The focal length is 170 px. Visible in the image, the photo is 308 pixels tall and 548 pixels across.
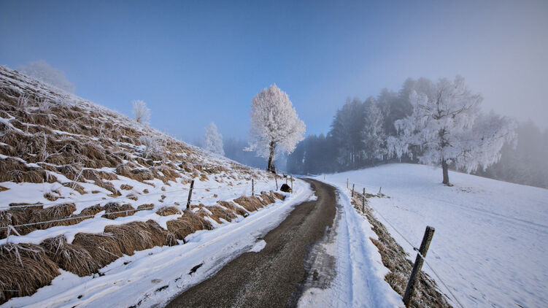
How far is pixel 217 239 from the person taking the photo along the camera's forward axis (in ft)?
15.6

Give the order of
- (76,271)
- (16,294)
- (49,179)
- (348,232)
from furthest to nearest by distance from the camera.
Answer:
(348,232) → (49,179) → (76,271) → (16,294)

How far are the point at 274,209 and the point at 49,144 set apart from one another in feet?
26.0

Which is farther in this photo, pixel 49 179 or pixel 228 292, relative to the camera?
pixel 49 179

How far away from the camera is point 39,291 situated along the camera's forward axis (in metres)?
2.47

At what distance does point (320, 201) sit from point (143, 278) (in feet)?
30.1

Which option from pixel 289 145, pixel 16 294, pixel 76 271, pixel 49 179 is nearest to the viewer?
pixel 16 294

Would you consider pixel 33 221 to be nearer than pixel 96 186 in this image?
Yes

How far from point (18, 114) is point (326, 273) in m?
10.3

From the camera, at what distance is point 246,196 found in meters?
8.08

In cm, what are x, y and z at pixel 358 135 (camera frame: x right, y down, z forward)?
(1871, -411, 3694)

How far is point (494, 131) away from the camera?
1528 centimetres

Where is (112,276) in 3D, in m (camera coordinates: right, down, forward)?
(-2.90, 2.18, 2.99)

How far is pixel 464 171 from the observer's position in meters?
29.7

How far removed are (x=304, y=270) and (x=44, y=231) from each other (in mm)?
5050

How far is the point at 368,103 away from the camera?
37406mm

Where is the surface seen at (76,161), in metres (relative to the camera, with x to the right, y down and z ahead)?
(-5.89, 0.23, 5.00)

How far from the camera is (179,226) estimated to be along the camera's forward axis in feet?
15.5

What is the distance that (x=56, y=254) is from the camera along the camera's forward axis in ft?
9.43

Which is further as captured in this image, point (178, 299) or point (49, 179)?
point (49, 179)

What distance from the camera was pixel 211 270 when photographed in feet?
11.5

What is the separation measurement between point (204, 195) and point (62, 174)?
3882 mm

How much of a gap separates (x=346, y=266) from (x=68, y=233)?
577cm
